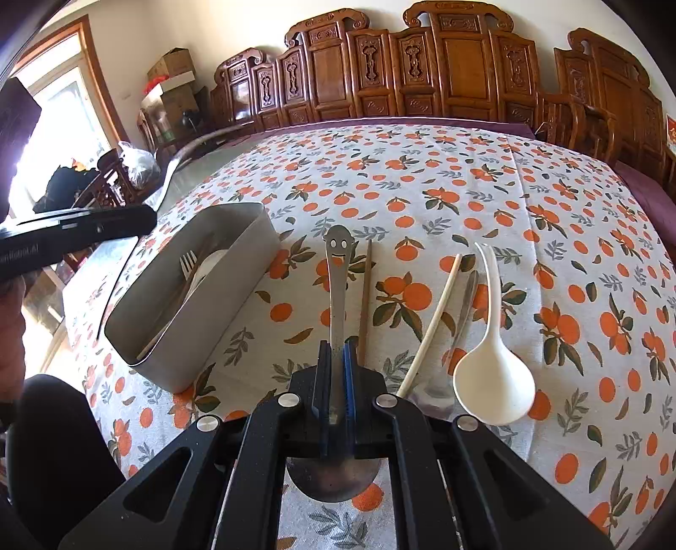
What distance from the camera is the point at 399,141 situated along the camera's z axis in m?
0.46

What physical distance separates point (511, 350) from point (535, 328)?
3.0cm

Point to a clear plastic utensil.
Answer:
[464, 305]

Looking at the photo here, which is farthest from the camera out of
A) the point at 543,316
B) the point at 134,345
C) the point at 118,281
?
the point at 118,281

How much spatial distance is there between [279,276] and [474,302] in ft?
0.59

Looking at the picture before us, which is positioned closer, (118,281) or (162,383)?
(162,383)

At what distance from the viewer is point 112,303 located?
31.6 centimetres

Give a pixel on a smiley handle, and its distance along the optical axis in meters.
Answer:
(336,270), 0.149 meters

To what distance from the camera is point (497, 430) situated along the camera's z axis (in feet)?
0.39

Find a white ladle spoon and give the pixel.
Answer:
(492, 372)

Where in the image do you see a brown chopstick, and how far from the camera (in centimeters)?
[364,296], 21.6 centimeters

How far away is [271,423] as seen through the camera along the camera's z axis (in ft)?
0.22

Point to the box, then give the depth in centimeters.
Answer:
(237, 270), 22.5 centimeters

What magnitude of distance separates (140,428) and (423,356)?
257 millimetres

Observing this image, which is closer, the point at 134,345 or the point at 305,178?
the point at 134,345

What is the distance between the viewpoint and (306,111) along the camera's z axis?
4.080 ft

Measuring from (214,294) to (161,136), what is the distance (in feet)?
6.77

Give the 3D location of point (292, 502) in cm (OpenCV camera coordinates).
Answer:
(-2.7, 13.4, 11.8)

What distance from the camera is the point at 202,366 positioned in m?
0.20

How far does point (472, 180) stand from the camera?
307 mm

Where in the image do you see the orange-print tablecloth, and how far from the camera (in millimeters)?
[464,178], 315 millimeters

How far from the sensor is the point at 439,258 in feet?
0.74

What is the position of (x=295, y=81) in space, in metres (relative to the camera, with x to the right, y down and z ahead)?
(-0.237, -1.182, 1.154)
